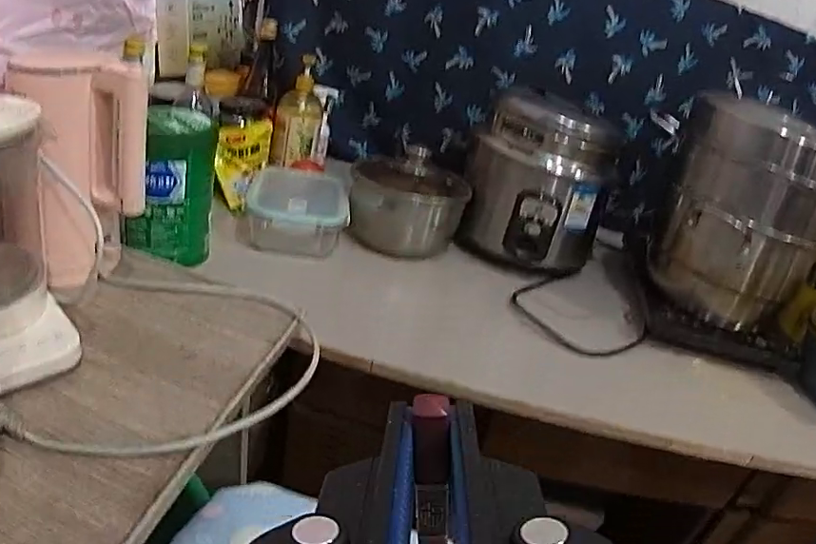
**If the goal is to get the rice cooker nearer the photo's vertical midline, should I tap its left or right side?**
right

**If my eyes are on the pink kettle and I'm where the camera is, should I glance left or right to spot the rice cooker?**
right

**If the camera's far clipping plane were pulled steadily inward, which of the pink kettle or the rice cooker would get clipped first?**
the rice cooker

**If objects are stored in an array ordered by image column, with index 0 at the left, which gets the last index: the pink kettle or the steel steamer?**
the steel steamer

